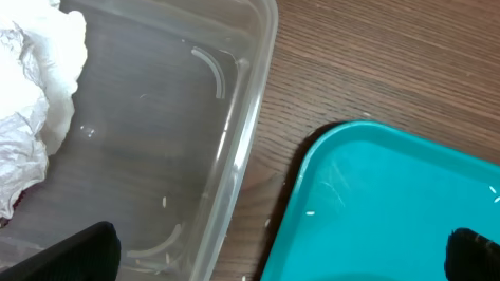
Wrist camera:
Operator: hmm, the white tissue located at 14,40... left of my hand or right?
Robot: left
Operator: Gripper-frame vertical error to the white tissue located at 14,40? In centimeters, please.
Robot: 3.0 up
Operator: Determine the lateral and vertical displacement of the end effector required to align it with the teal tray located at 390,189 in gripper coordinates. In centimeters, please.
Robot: 8.1 right and 9.0 down
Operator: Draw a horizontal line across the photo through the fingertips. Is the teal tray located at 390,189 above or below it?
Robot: above
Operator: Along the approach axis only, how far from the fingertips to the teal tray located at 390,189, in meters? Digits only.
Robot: 0.141
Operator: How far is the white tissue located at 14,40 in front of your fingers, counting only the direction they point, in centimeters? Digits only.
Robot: 11.3
